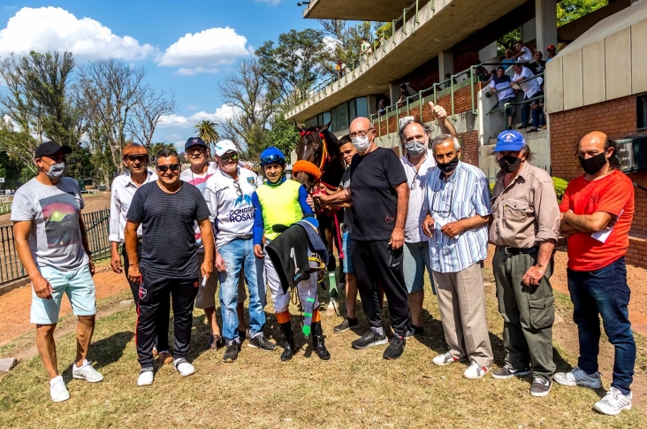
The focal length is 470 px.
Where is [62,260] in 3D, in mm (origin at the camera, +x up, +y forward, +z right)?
(-381, 3867, -2165)

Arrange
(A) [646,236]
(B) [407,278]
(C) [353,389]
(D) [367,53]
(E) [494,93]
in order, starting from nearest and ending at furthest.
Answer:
(C) [353,389], (B) [407,278], (A) [646,236], (E) [494,93], (D) [367,53]

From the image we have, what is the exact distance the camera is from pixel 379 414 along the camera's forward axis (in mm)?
3334

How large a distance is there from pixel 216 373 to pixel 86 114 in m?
46.8

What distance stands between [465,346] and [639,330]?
190cm

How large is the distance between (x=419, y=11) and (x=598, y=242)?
54.6 feet

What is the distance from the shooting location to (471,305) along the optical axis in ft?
12.4

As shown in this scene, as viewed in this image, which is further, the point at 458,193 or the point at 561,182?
the point at 561,182

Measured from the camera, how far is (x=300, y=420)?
10.9 ft

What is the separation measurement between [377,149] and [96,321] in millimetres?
4301

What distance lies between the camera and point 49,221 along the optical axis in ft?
12.5

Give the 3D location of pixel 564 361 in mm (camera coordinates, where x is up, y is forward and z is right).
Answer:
(-1239, 3975, 2033)

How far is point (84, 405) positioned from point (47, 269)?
1.14m

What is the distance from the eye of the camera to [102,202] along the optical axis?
35.1m

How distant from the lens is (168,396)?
149 inches

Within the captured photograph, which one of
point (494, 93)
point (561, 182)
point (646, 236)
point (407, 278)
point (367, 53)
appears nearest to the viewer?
point (407, 278)

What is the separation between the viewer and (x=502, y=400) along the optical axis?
3.40 metres

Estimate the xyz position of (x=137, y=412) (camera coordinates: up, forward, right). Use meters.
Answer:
(-1.51, 3.56, -1.42)

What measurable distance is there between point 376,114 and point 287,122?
18701 millimetres

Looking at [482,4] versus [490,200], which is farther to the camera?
[482,4]

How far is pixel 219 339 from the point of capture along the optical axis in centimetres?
487

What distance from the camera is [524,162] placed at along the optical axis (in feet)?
11.3

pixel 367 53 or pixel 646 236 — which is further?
pixel 367 53
